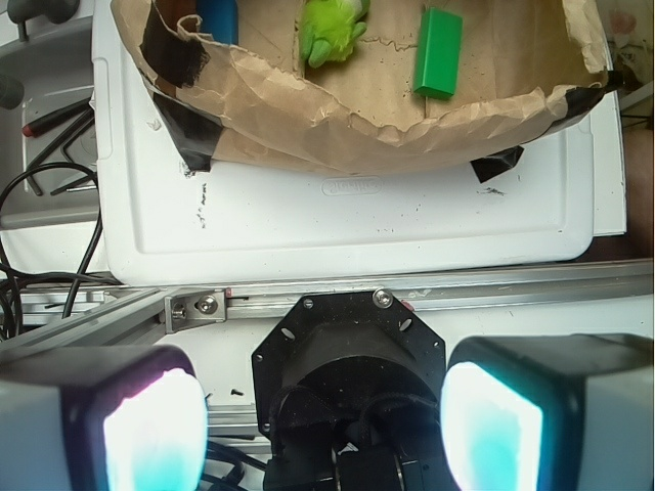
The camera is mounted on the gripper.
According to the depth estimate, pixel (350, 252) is 27.1 centimeters from the camera.
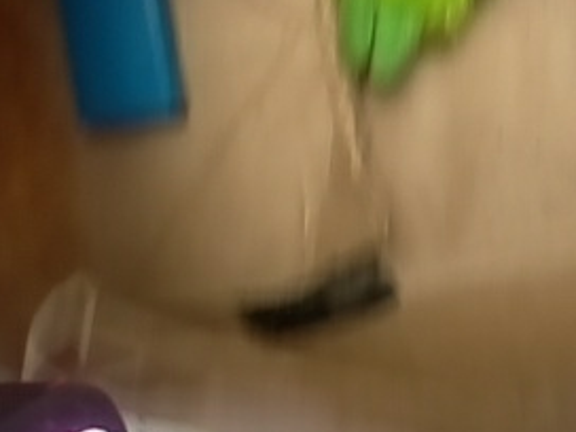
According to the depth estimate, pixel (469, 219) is 20.5 centimeters from the camera.
